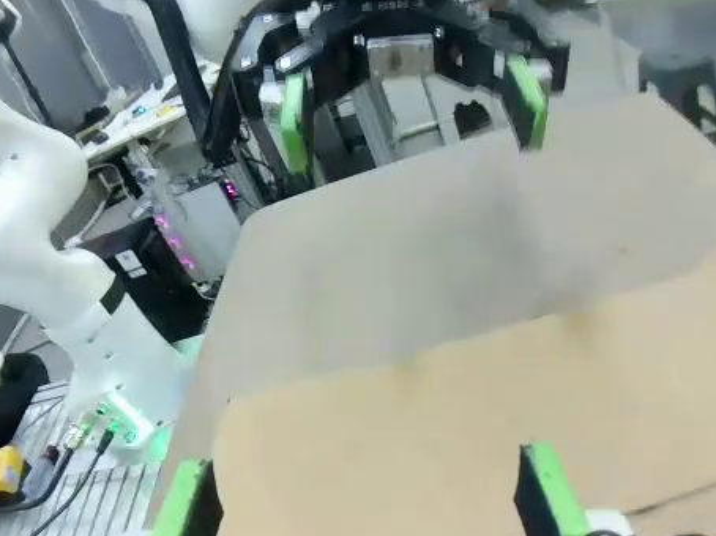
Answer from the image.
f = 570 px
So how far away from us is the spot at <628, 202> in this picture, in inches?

roughly 20.3 inches

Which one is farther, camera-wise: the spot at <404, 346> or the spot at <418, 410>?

the spot at <404, 346>

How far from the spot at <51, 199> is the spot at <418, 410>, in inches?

roughly 20.1 inches

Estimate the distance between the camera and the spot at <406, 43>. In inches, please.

roughly 9.6 inches

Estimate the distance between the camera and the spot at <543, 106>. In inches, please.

roughly 8.0 inches

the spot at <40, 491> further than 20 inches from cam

yep

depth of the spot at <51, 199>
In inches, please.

roughly 22.9 inches

